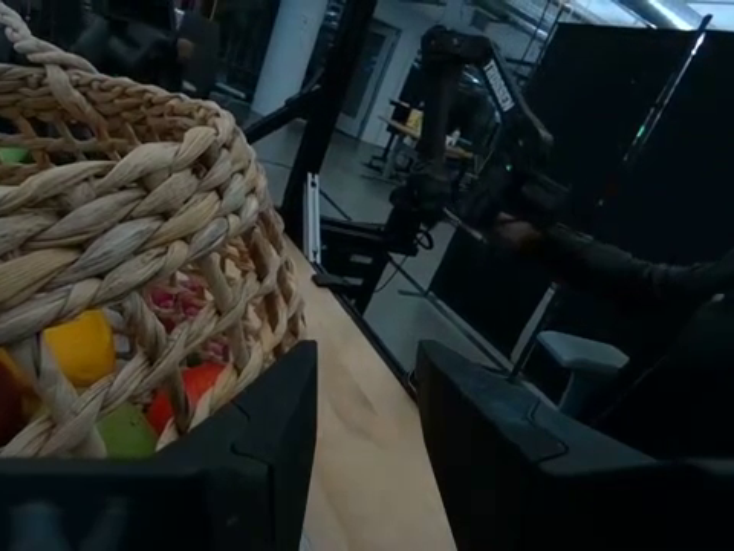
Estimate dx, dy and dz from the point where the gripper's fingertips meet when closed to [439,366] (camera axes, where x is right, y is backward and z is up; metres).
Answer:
(0.012, 0.018, 0.003)

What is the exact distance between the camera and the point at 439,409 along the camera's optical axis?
0.299ft

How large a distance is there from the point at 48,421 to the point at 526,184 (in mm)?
621

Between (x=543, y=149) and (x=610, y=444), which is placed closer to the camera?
(x=610, y=444)

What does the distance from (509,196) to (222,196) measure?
1.891 ft

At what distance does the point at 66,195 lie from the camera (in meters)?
0.09

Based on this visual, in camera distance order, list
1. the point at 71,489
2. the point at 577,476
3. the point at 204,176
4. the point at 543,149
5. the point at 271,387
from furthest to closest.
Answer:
the point at 543,149
the point at 204,176
the point at 271,387
the point at 577,476
the point at 71,489

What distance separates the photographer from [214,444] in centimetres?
6.0

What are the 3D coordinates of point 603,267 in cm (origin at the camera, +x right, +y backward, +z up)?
(32.7, -71.4, 1.1)

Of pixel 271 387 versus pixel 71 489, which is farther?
pixel 271 387

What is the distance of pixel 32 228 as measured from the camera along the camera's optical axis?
0.08m

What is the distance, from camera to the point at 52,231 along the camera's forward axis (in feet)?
0.27

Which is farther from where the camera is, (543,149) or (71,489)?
(543,149)

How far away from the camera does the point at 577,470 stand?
5.8cm

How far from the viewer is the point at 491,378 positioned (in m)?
0.09

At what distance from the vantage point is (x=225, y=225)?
115 millimetres

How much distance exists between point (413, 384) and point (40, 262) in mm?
488

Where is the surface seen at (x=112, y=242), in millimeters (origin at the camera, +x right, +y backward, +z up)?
(-48, -90, 6)

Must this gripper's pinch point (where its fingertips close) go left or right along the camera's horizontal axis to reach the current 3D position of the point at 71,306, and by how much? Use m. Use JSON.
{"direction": "left", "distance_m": 0.054}

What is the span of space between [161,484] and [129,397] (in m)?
0.07

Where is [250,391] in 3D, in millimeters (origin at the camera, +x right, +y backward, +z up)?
(-19, -77, -18)

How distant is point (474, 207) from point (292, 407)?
2.038 feet

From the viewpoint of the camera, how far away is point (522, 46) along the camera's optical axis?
14.095 ft

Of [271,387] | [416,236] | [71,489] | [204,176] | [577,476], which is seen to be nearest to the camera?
[71,489]

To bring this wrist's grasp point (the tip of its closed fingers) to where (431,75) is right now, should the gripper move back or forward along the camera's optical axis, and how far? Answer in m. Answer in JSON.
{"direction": "forward", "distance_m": 0.613}

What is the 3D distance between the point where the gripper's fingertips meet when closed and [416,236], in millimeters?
803
